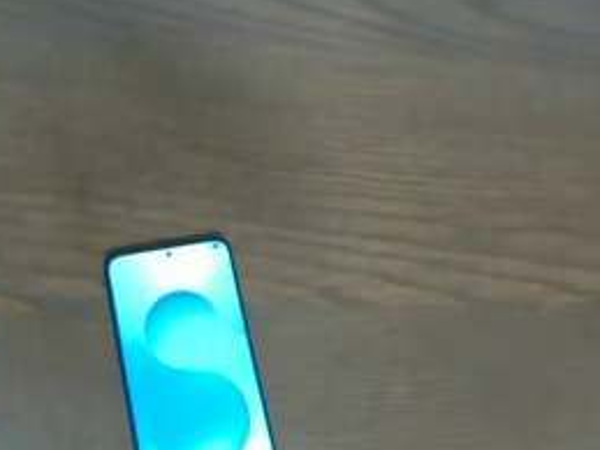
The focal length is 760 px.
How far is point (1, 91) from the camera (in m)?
0.464
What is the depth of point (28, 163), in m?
0.453
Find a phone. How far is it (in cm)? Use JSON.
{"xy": [195, 397], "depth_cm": 42.3}
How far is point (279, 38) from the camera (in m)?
0.543
